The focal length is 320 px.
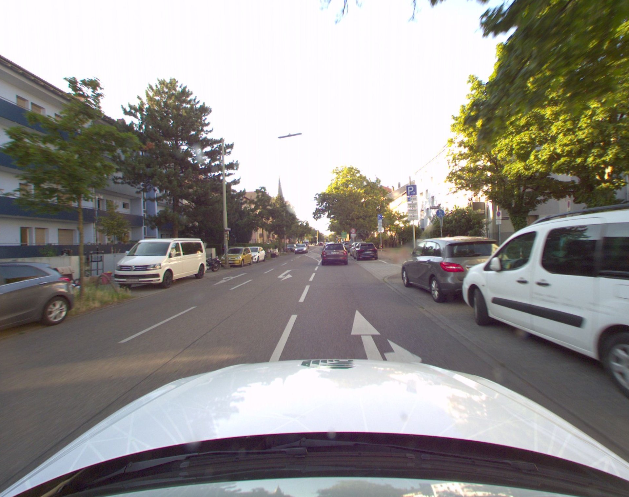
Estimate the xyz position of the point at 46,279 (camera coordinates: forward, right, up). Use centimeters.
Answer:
(727, -595, -68)

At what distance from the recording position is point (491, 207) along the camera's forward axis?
26787 mm

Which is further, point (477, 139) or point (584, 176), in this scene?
point (584, 176)

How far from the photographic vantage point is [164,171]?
22094mm

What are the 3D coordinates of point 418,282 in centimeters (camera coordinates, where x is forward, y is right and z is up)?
(1037, 343, -111)

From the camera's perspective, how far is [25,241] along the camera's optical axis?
893 inches

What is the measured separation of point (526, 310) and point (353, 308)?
12.3 feet

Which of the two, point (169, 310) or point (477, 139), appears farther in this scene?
point (169, 310)

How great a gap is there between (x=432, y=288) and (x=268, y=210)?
28378 millimetres

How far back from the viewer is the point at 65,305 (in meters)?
7.51

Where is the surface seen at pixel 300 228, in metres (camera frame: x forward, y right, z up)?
(66.43, -2.79, 4.21)

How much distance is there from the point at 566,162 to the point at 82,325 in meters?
17.5

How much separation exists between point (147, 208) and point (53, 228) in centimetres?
1160

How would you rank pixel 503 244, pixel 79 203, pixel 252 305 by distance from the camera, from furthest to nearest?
1. pixel 79 203
2. pixel 252 305
3. pixel 503 244

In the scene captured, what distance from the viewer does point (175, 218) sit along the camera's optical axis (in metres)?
22.6

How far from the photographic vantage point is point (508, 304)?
4585mm

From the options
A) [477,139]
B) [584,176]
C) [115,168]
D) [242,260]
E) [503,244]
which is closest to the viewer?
[477,139]

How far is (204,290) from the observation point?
11830mm

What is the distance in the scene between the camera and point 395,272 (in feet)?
49.6

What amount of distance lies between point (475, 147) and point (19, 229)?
1034 inches

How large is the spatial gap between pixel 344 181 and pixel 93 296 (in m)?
35.9

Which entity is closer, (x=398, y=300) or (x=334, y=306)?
(x=334, y=306)

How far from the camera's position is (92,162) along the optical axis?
935cm
